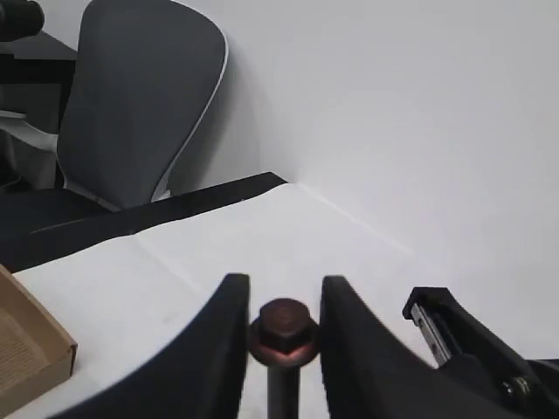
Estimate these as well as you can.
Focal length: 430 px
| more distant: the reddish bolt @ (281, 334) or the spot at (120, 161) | the spot at (120, 161) |
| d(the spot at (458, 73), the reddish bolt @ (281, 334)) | 65.6 centimeters |
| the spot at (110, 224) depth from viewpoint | 63.1 centimeters |
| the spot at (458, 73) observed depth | 66.1 centimeters |
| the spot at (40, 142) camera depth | 118.5 centimeters |
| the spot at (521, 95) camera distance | 61.6 centimeters |
